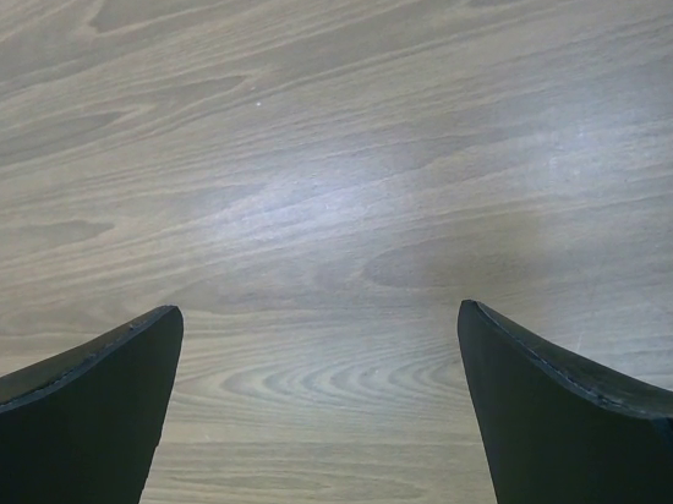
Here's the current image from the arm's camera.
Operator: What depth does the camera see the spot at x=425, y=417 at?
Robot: The depth of the spot at x=425, y=417 is 11.8 in.
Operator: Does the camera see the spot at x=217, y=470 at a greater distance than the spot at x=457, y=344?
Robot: yes
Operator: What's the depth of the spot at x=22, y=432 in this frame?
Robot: The z-distance from the camera to the spot at x=22, y=432 is 2.9 in.
